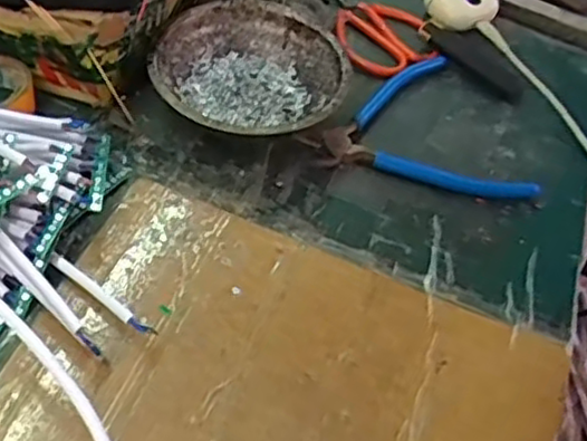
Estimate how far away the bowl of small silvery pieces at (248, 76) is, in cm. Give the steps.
Edges: (147, 66), (351, 68)
Actual size: about 13.4 cm
Size in pixels = sqrt((351 - 147)^2 + (68 - 66)^2) = 204 px
Focal length: about 750 px
Distance = focal length * actual size / size in pixels = 750 * 13.4 / 204 = 49.3 cm
